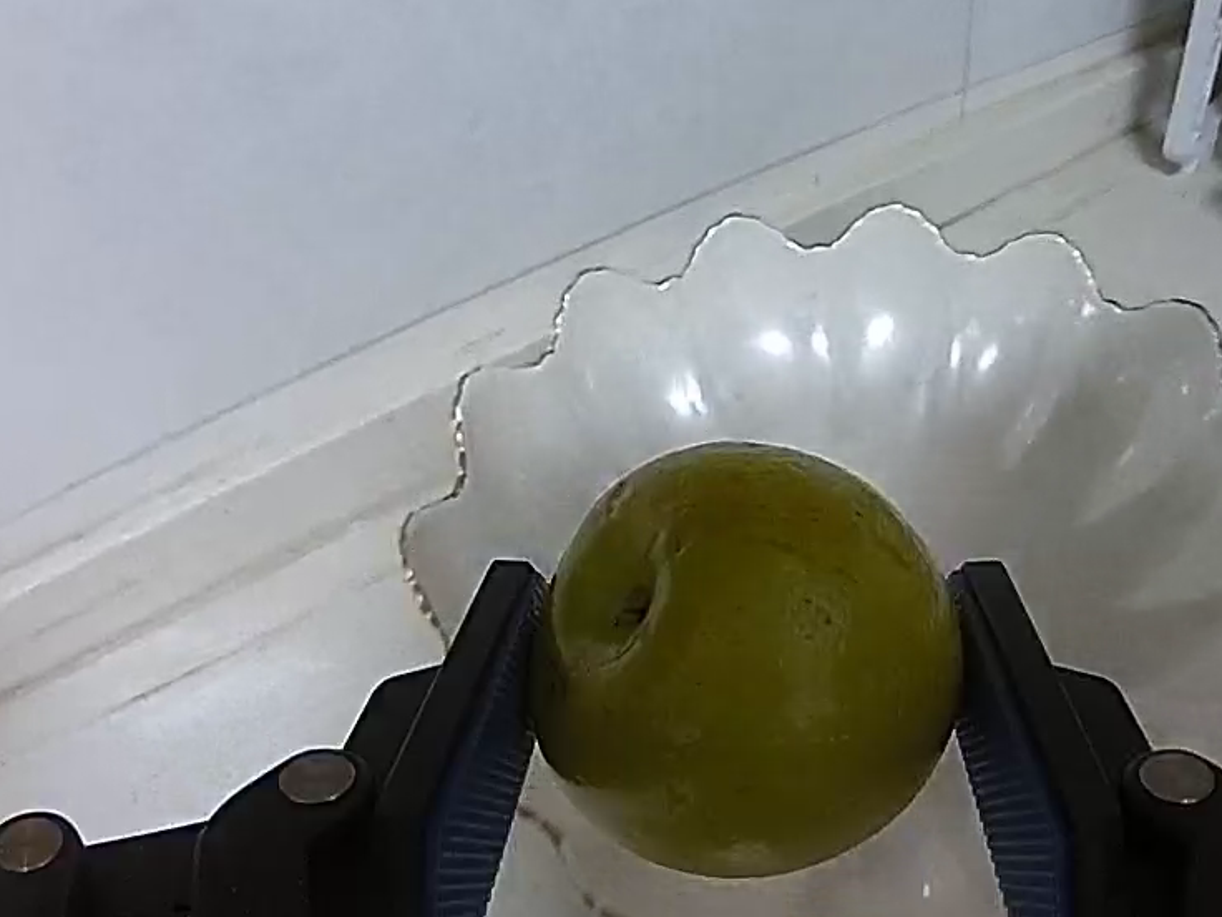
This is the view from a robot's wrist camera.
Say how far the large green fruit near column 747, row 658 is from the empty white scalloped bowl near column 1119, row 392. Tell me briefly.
11.9 inches
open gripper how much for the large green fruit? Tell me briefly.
Probably around 1.7 inches.
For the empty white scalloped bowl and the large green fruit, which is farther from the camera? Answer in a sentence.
The empty white scalloped bowl is deeper.
